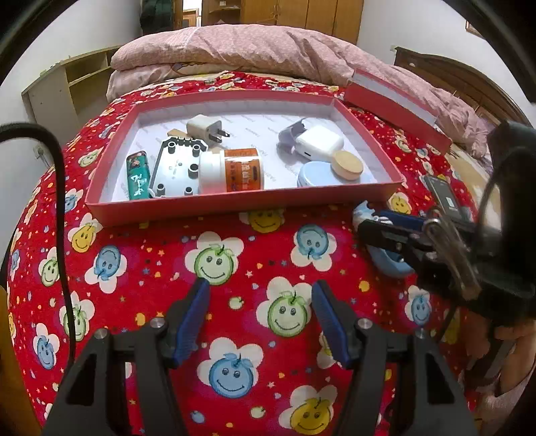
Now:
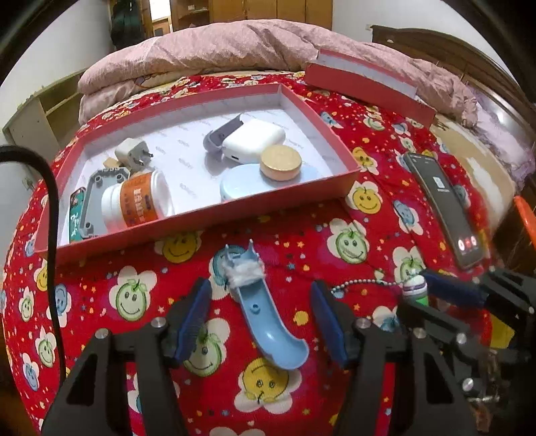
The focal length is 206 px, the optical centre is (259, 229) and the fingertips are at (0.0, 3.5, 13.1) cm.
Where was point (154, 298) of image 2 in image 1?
[242, 263]
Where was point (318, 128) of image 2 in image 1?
[368, 143]
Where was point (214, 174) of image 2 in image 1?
[287, 164]
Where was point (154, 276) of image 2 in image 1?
[241, 242]
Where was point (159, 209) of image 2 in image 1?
[263, 181]
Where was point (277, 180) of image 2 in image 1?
[346, 178]
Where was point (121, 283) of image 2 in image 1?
[202, 248]
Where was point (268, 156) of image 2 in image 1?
[340, 158]
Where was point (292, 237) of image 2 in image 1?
[353, 225]
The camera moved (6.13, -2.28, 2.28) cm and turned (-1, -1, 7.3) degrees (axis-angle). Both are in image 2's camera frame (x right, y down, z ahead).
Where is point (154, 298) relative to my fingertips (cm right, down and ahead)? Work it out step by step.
Same point in image 1: (242, 263)
Lens distortion: too large to triangulate
Depth ≈ 11.5 cm
Right of the camera ≈ -6.7 cm
Down from the camera ≈ 4.4 cm
Offset = (right, down, depth) − fingertips = (-6.7, 4.4, 11.5) − (0.0, 3.5, 13.1) = (-6.7, 0.9, -1.6) cm
Between the fingers? no
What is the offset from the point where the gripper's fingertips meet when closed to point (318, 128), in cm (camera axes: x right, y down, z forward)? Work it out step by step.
Same point in image 1: (368, 143)
Lens distortion: too large to triangulate
Depth ≈ 17.6 cm
Right of the camera ≈ 5.7 cm
Down from the camera ≈ -9.7 cm
Offset = (right, down, depth) − fingertips = (5.7, -9.7, 17.6) − (0.0, 3.5, 13.1) = (5.7, -13.2, 4.5) cm
Between the fingers? no
